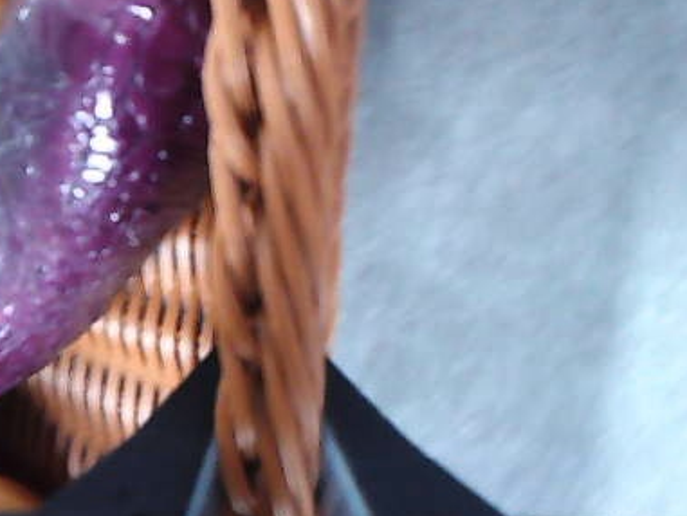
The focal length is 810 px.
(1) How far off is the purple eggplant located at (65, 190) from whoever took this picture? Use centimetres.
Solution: 11.7 centimetres
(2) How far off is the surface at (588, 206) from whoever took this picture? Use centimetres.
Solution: 16.6 centimetres
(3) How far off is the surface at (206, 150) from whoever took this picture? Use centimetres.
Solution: 11.9 centimetres
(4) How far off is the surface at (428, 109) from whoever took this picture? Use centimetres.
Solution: 16.9 centimetres
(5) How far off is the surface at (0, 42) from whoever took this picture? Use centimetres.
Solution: 11.8 centimetres
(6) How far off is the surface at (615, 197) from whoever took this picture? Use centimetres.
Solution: 16.3 centimetres
